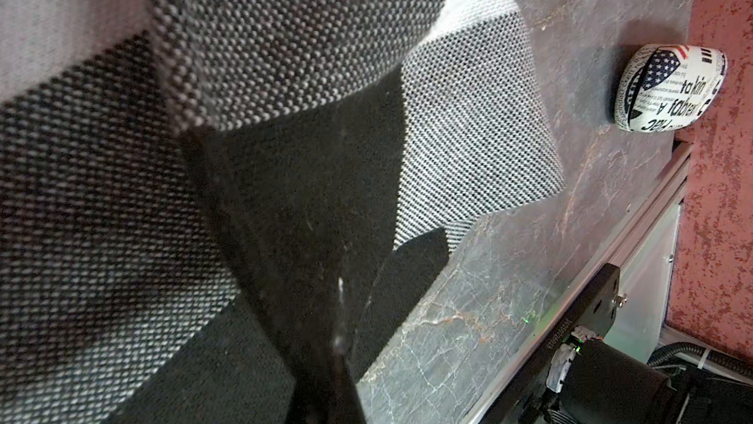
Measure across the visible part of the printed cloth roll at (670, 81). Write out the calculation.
Physical span ≈ 6.2 cm
Edge pixels: (669, 131), (672, 44)
Span in pixels = √((672 - 669)² + (131 - 44)²) = 87 px
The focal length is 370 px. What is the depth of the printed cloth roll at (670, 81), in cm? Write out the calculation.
Distance from the camera = focal length × physical span / span in pixels = 370 × 6.2 / 87 = 26.4 cm
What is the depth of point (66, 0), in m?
0.082
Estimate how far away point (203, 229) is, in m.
0.111
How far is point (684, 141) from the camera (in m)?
0.438
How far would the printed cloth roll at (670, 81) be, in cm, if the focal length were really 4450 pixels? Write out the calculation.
Distance from the camera = focal length × physical span / span in pixels = 4450 × 6.2 / 87 = 317.1 cm
